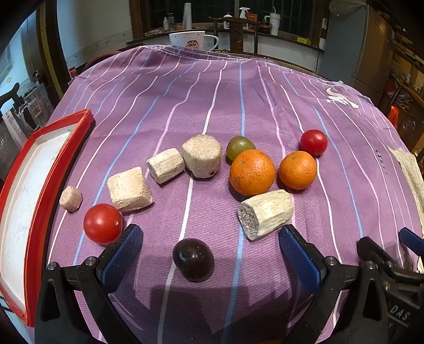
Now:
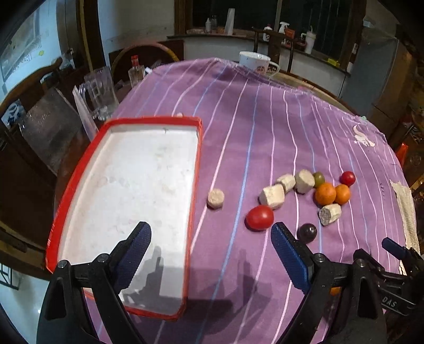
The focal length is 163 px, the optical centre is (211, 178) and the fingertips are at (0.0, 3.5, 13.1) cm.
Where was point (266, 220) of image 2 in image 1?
[100, 228]
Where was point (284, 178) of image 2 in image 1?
[156, 156]
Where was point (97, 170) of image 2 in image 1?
[20, 182]
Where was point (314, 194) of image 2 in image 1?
[229, 175]
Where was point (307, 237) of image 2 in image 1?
[185, 271]
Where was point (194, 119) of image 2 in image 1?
[84, 112]
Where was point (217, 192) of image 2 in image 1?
[67, 190]
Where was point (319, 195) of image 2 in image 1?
[232, 176]
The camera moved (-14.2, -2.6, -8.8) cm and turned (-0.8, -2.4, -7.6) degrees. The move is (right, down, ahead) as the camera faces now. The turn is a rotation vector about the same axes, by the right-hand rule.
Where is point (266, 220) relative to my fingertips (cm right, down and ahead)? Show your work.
Same point in image 1: (100, 228)
Lens distortion: too large to triangulate
Estimated depth ≈ 18.0 cm
Right of the camera ≈ 6.5 cm
Down from the camera ≈ 5.0 cm
From the fingertips = (right, down, depth) - fingertips = (6.5, 5.0, 18.0) - (0.0, 3.5, 13.1) = (6.5, 1.5, 4.9) cm
Between the fingers? no
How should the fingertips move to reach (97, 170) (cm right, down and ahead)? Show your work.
Same point in image 1: (20, 182)
Lens distortion: too large to triangulate
Estimated depth ≈ 23.7 cm
Right of the camera ≈ -20.0 cm
Down from the camera ≈ -1.3 cm
From the fingertips = (right, down, depth) - fingertips = (-20.0, -1.3, 23.7) - (0.0, 3.5, 13.1) = (-20.0, -4.8, 10.6) cm
Between the fingers? no
